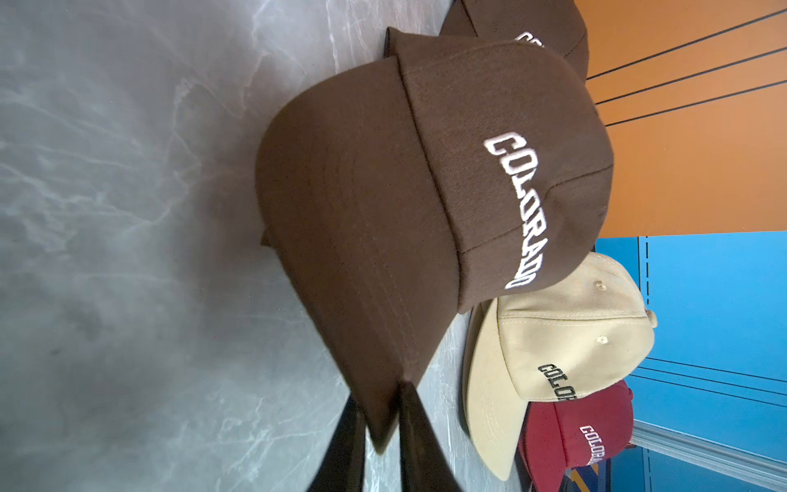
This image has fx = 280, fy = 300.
**Question:** If this photo were flipped top-to-bottom, which side of the brown COLORADO cap at (435, 165) would the red cap at (575, 433) be on: right or left?
**Answer:** Right.

**Question:** With y measured upward from the image's bottom edge, which of the beige cap at (564, 339) or the red cap at (575, 433) comes first when sorting by y ascending?
**Answer:** The red cap.

**Question:** Suppose a tracker confused the two and placed the brown COLORADO cap at (435, 165) at the red cap at (575, 433)'s location. In the image, is its error toward the left or right?
**Answer:** Right.

**Question:** Starting at the middle of the photo, does the path to the beige cap at (564, 339) head towards or away from the right border?
**Answer:** Towards.

**Question:** On a round trip from its current spot to the beige cap at (564, 339) and back, does the gripper's outbound leg head left in the camera view?
**Answer:** No.

